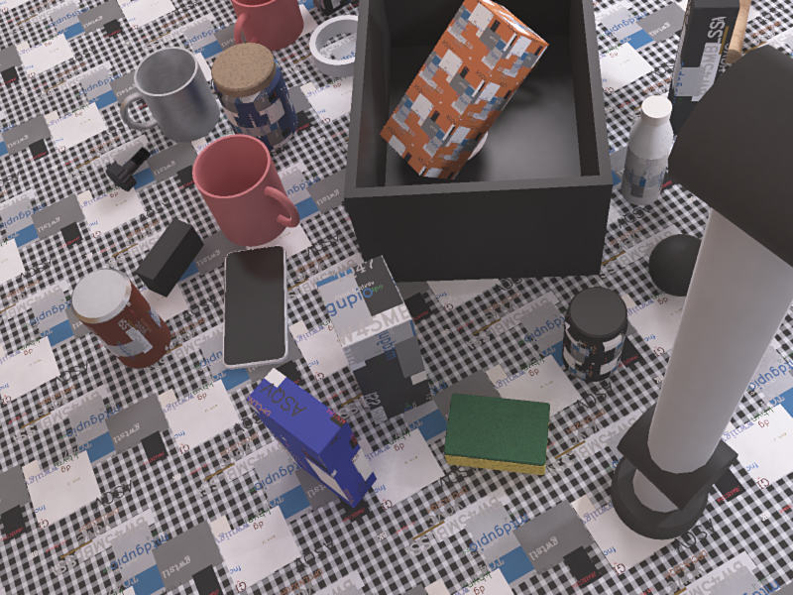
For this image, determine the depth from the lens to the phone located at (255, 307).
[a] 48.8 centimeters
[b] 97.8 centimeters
[b]
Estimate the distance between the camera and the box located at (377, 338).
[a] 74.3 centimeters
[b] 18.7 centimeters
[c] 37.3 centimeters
[a]
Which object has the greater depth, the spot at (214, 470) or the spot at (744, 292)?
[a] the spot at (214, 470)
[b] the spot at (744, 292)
[a]
